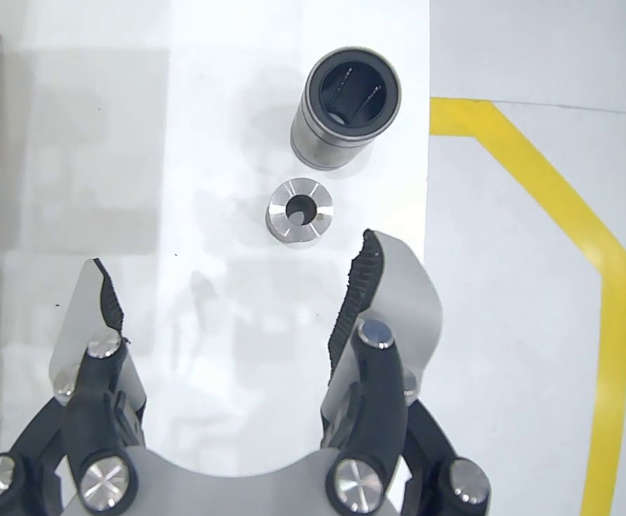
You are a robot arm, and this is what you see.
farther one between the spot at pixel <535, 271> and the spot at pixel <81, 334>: the spot at pixel <535, 271>
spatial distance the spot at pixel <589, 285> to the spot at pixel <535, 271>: 155 mm
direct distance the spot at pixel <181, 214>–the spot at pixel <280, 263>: 82 mm
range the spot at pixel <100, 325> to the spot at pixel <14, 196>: 219 mm
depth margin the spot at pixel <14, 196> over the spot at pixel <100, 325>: 127 mm
